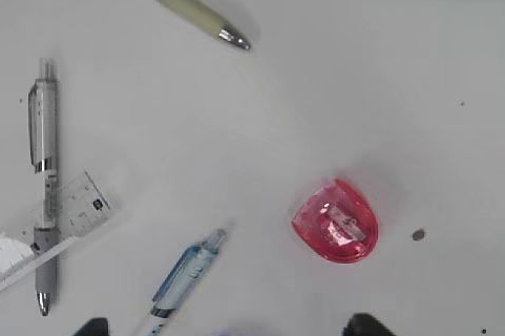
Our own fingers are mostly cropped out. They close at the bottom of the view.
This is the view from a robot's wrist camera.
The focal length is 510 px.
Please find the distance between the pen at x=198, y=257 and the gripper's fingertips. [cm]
Around 16.7 cm.

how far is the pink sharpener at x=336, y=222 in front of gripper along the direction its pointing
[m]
Around 0.140 m.

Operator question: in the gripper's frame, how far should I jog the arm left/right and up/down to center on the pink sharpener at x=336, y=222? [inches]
2.4 in to the right, then 1.4 in down.

